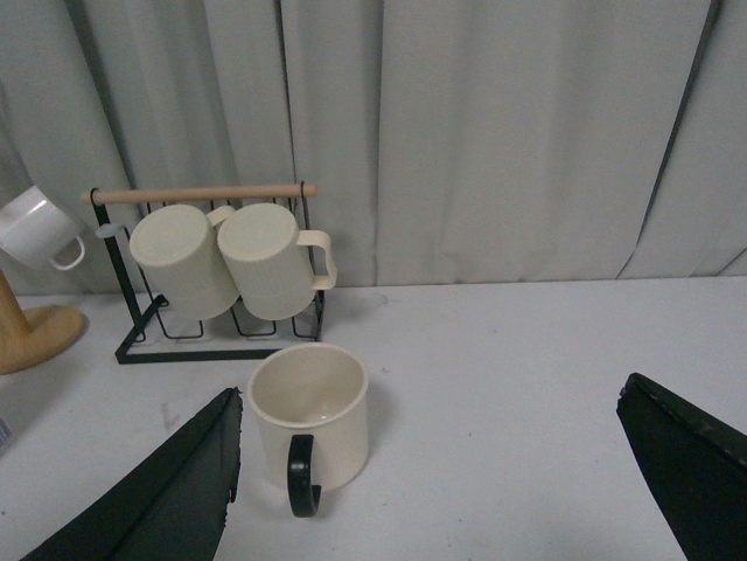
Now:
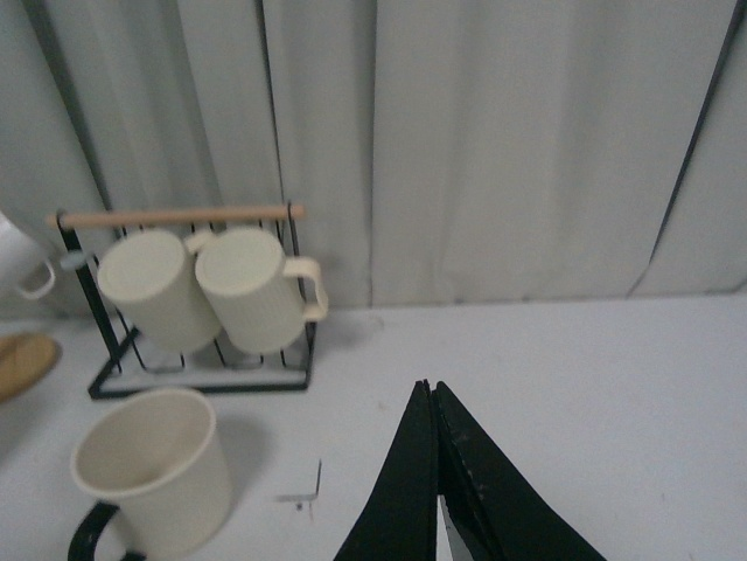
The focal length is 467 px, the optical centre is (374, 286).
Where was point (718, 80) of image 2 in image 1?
[696, 72]
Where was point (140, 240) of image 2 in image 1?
[168, 211]
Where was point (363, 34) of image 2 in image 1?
[371, 28]
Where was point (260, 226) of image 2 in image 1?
[275, 203]
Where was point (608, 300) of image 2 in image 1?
[599, 282]
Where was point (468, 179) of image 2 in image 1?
[466, 163]
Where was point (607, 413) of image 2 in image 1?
[592, 377]
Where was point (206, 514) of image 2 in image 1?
hidden
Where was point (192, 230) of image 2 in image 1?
[211, 208]
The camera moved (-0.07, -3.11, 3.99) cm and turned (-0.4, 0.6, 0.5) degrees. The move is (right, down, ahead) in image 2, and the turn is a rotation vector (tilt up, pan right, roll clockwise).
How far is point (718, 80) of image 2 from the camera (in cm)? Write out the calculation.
Same point in image 1: (696, 72)
Lens distortion: small
Corrected for the turn = (696, 72) rotated by (0.4, -0.6, -0.5) degrees = (688, 67)
Shift in x = 688 - 718 = -30 px
Pixels from centre = 688 - 374 = 314 px
Depth = (focal length * move right - pixels from centre * move ahead) / shift = (467 * (-0.07) - 314 * 3.99) / (-30) = (-32.69 - 1252.86) / (-30) = -1285.55 / (-30) = 42.9 cm
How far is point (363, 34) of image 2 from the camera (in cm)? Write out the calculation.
Same point in image 1: (371, 28)
Lens distortion: small
Corrected for the turn = (371, 28) rotated by (0.4, -0.6, -0.5) degrees = (364, 24)
Shift in y = 24 - 34 = -10 px
Pixels from centre = 24 - 286 = -262 px
Depth = (focal length * move down - pixels from centre * move ahead) / shift = (467 * (-3.11) - (-262) * 3.99) / (-10) = (-1452.37 - (-1045.38)) / (-10) = -406.99 / (-10) = 40.7 cm
